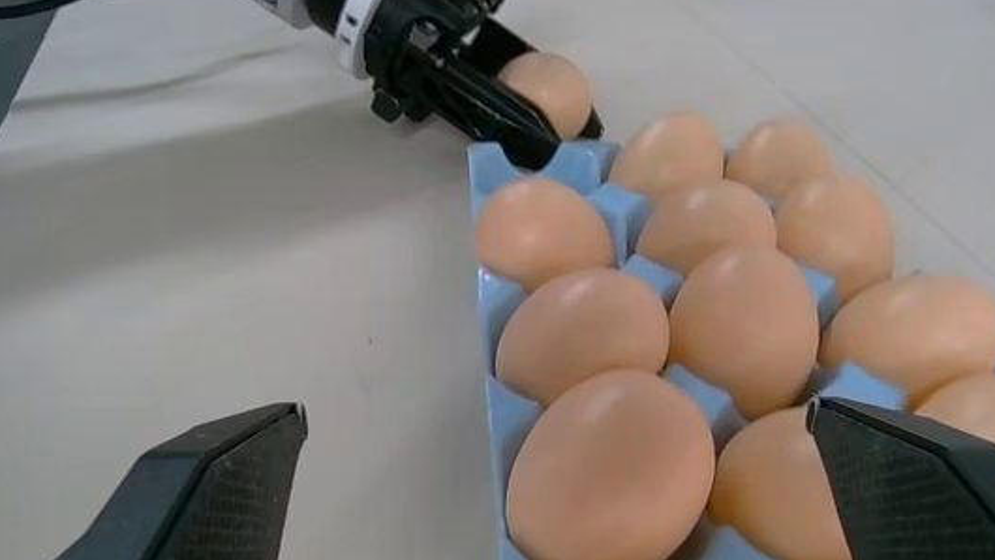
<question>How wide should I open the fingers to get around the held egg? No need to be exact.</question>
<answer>About 4 centimeters</answer>
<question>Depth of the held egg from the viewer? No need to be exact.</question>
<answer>About 31 centimeters</answer>
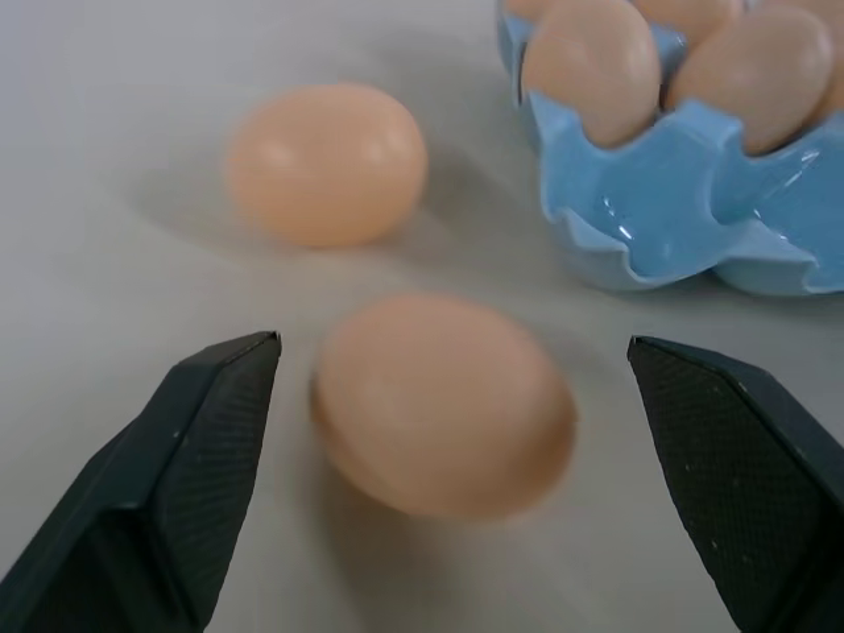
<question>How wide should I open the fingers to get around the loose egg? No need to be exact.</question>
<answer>About 5 centimeters</answer>
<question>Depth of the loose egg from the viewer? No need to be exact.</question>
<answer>About 8 centimeters</answer>
